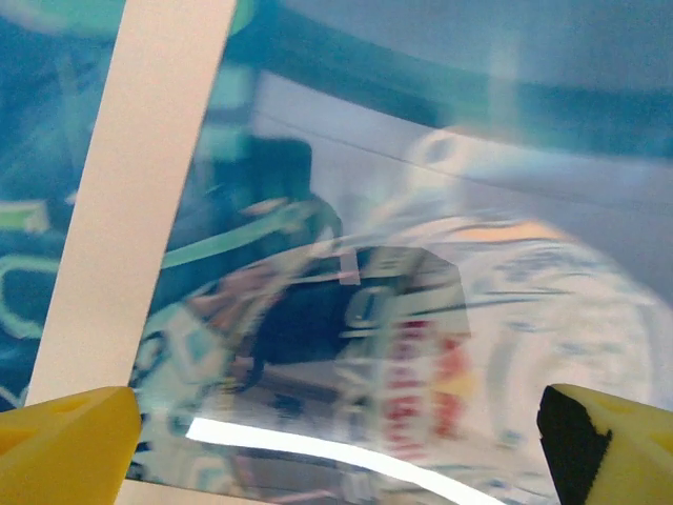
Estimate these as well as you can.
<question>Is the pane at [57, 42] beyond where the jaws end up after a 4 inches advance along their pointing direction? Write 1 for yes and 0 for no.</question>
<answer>0</answer>
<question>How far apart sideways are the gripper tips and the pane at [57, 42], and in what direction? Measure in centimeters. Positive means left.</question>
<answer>7.0</answer>
